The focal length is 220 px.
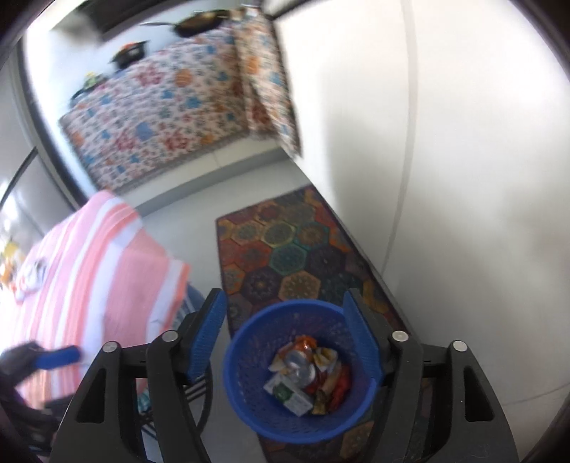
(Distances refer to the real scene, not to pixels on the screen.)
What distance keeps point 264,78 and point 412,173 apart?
0.659 m

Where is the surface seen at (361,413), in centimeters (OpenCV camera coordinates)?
(11.9, 27.2, 23.4)

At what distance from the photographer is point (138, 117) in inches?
28.26

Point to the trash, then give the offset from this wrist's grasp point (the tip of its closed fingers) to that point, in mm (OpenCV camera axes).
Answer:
(306, 378), offset (57, 307, 314)

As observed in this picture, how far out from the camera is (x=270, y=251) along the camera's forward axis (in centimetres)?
79.0

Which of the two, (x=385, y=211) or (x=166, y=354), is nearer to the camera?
(x=166, y=354)

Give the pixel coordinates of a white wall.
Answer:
(463, 178)

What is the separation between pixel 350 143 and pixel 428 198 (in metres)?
0.231

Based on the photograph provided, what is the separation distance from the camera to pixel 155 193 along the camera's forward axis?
3.420 ft

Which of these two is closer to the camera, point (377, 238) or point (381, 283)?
point (377, 238)

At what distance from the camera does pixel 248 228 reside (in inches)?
34.94

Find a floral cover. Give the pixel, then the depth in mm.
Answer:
(160, 110), 745 mm

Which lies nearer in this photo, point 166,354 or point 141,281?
point 166,354

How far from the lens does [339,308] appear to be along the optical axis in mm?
353

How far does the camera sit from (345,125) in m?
0.412

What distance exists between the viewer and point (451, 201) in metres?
0.219

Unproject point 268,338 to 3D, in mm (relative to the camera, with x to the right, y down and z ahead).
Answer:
(-33, 226, 438)

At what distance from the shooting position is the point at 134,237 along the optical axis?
14.13 inches

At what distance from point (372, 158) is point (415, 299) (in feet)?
0.983

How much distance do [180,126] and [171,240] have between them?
539mm
